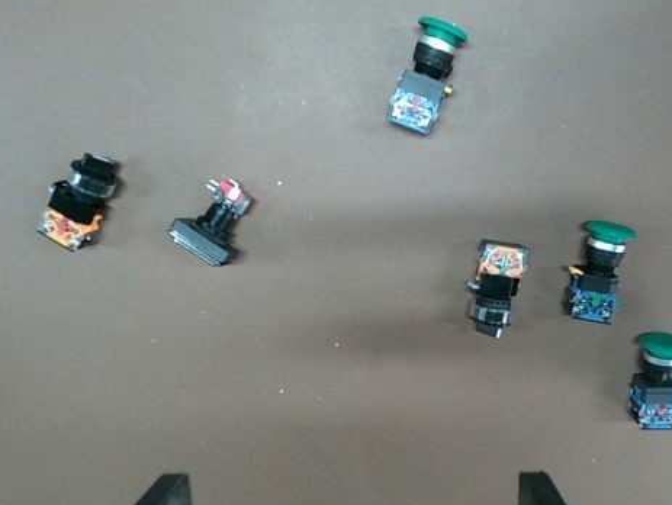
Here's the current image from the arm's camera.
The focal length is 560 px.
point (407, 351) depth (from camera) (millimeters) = 483
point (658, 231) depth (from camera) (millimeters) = 437
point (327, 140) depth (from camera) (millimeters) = 458
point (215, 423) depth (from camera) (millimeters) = 518
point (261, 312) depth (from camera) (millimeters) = 492
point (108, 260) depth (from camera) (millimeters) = 500
